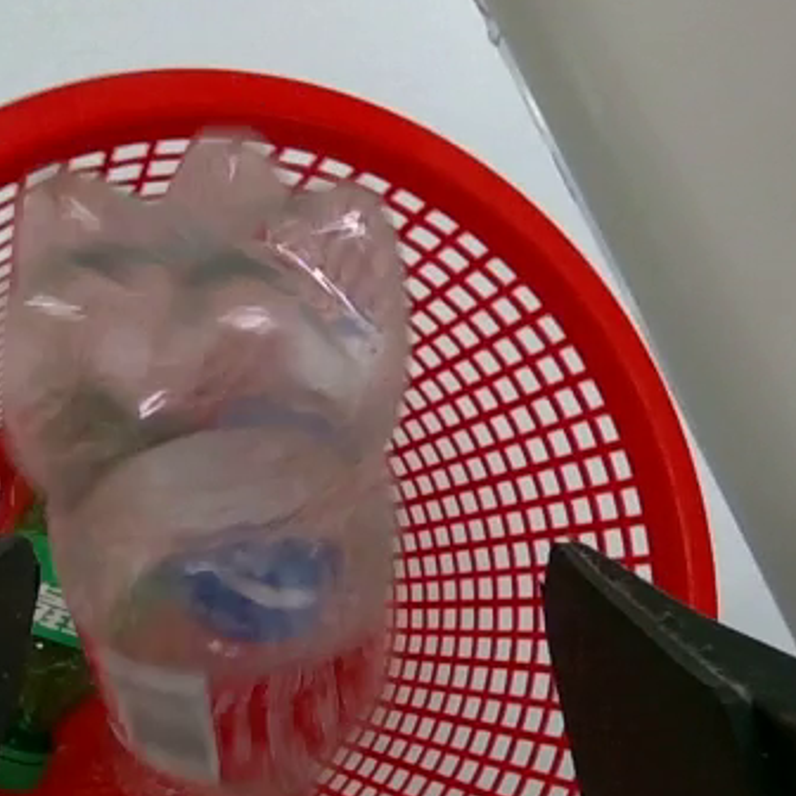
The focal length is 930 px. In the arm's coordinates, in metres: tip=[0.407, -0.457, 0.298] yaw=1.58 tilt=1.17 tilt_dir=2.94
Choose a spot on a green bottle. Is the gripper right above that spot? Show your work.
Green bottle: at (55, 685)
Where the gripper would land: (16, 634)
Offset right in the image ≈ 0.008 m
Offset up in the image ≈ -0.021 m
Image right, in the arm's axes = (cos(yaw), sin(yaw)) = (cos(1.58), sin(1.58)) = (-0.009, 1.000)
Image up, in the arm's axes = (-sin(yaw), cos(yaw)) = (-1.000, -0.009)
Move = offset right · image right + offset up · image up = 0.008 · (-0.009, 1.000) + (-0.021) · (-1.000, -0.009) = (0.021, 0.008) m
Target = tip + move = (0.407, -0.457) + (0.021, 0.008) = (0.428, -0.449) m
Length of the move = √(0.021² + 0.008²) = 0.022 m
Lined up (within 0.02 m)? 0.022 ≥ 0.02, so no
